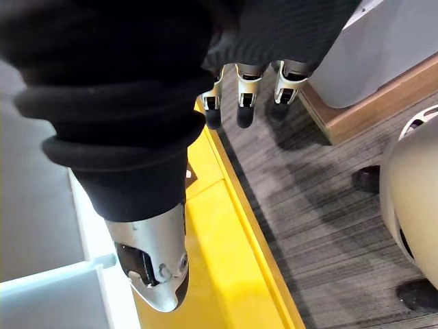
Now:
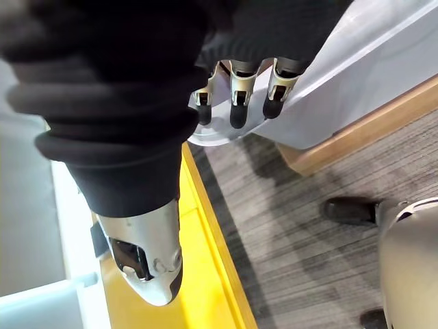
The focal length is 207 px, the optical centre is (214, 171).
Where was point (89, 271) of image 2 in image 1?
[107, 253]
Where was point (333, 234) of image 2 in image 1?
[366, 204]
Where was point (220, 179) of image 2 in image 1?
[240, 155]
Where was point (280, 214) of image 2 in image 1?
[308, 187]
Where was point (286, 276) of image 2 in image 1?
[314, 250]
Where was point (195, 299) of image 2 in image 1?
[225, 270]
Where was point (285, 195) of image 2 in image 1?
[312, 167]
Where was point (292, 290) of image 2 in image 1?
[321, 264]
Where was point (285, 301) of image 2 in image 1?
[313, 275]
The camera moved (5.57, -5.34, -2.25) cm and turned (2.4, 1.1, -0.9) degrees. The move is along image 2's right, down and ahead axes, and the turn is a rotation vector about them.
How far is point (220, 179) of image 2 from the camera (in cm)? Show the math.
Match in image 1: (240, 155)
Lens distortion: small
With the camera's turn undone = (240, 155) rotated by (-2.4, -1.1, 0.9) degrees = (236, 164)
Disparity in x = 236 − 220 = 16 px
Pixels from centre = 236 − 214 = 22 px
Depth = (focal length × move right − pixels from centre × move ahead) / disparity = (207 × 5.57 − 22 × (-2.25)) / 16 = (1152.99 − (-49.5)) / 16 = 1202.49 / 16 = 75.2 cm
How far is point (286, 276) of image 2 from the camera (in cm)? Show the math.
Match in image 1: (314, 250)
Lens distortion: small
With the camera's turn undone = (314, 250) rotated by (-2.4, -1.1, 0.9) degrees = (309, 261)
Disparity in x = 309 − 286 = 23 px
Pixels from centre = 309 − 214 = 95 px
Depth = (focal length × move right − pixels from centre × move ahead) / disparity = (207 × 5.57 − 95 × (-2.25)) / 23 = (1152.99 − (-213.75)) / 23 = 1366.74 / 23 = 59.4 cm
